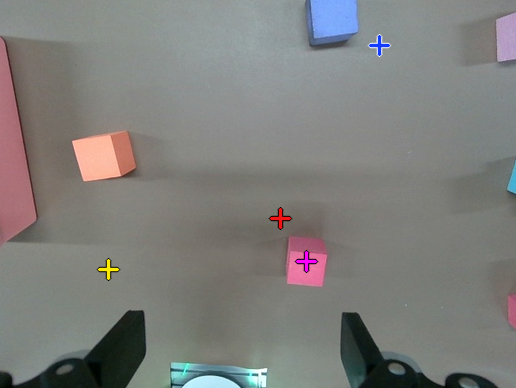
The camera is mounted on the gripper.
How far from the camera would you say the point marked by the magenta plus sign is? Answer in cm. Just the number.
52.7

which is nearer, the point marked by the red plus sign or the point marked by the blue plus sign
point marked by the blue plus sign

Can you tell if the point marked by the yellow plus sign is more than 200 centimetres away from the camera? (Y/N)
N

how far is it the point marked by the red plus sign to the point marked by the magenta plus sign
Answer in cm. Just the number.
8.9

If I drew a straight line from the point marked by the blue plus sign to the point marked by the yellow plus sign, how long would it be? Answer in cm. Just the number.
59.7

